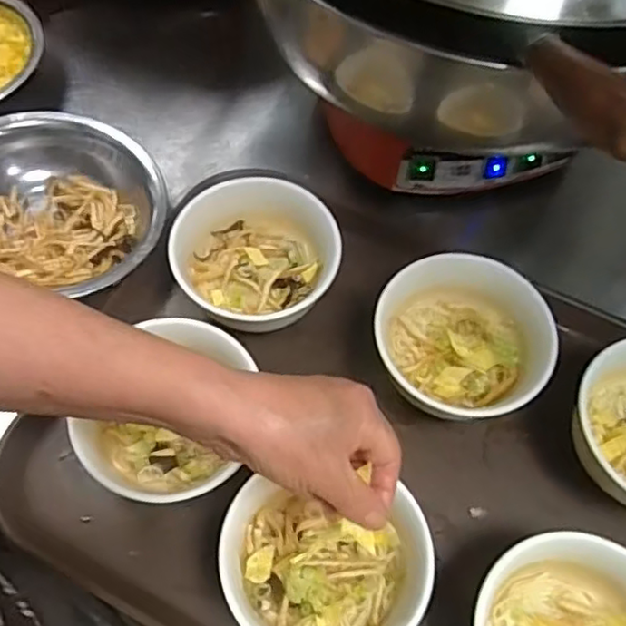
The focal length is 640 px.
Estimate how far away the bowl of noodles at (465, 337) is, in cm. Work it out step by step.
Opposite edges: (373, 338), (559, 338)
Physical span ~ 14.2 cm
Span in pixels = 559 - 373 = 186 px
Distance from the camera = focal length * physical span / span in pixels = 640 * 14.2 / 186 = 48.9 cm
